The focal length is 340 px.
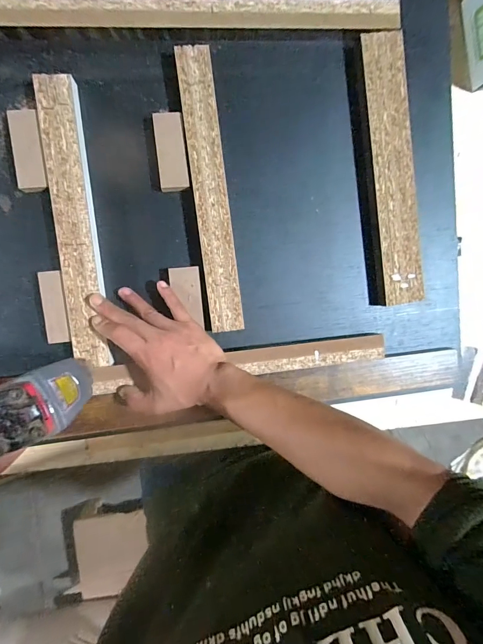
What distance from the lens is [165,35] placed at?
0.373m

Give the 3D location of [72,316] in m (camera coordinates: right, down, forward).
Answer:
(-0.187, -0.006, 0.379)

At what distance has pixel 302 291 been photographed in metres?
0.427

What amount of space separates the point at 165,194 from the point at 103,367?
8.26 inches

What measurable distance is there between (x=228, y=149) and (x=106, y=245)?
184 millimetres

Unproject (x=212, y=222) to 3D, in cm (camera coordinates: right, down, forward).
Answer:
(-3.3, -11.3, 38.8)

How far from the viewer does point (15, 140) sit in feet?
1.195

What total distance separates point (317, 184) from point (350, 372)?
23.4 cm

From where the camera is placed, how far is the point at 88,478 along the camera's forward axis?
4.063 feet

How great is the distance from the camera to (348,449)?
0.915 feet

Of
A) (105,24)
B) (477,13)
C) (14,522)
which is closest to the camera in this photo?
(105,24)

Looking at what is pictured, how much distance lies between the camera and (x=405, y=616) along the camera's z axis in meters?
0.170

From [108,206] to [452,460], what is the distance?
1.673m

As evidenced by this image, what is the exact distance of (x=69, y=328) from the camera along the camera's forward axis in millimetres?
381

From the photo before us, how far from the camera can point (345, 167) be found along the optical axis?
1.384ft

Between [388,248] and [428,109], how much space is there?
0.629ft

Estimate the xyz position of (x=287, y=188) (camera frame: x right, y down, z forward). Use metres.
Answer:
(0.056, -0.162, 0.416)

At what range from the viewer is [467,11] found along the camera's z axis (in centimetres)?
42.2

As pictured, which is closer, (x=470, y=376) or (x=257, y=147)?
(x=257, y=147)

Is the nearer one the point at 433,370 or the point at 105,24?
the point at 105,24

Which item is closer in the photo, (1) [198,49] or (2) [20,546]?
(1) [198,49]

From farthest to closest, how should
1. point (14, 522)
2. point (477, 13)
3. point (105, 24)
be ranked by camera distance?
point (14, 522) > point (477, 13) > point (105, 24)

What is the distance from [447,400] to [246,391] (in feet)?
1.085
